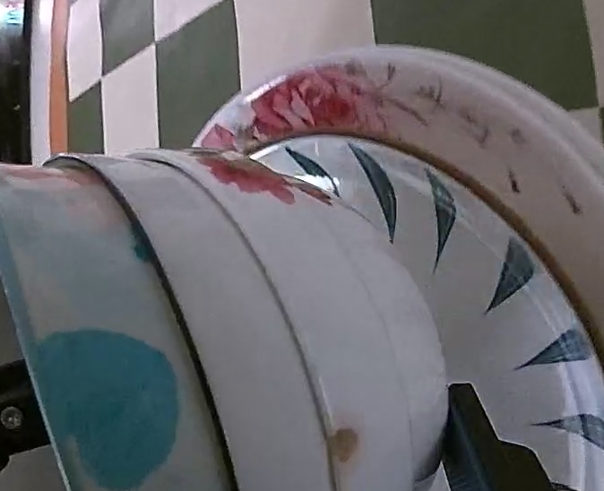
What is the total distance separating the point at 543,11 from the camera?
0.442 feet

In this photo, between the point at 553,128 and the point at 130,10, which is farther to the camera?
the point at 130,10

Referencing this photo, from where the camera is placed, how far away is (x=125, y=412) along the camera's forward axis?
0.203 ft

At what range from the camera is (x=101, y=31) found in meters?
0.33

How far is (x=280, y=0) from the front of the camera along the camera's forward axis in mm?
209

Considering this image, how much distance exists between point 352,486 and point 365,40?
0.488ft

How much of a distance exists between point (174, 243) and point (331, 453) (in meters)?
0.04

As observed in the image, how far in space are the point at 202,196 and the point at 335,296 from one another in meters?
0.03

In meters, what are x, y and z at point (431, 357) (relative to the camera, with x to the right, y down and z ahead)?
(0.024, 0.021, 0.100)

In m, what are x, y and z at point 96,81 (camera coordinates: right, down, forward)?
(-0.138, -0.108, 0.343)

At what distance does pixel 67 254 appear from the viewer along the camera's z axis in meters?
0.07

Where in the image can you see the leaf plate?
(526, 325)

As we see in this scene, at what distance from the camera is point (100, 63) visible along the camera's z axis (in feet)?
1.10

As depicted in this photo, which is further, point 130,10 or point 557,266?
point 130,10

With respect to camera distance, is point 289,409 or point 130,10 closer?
point 289,409

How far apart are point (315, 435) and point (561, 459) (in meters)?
0.08

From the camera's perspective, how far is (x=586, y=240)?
9.7 cm

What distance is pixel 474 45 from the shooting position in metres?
0.15
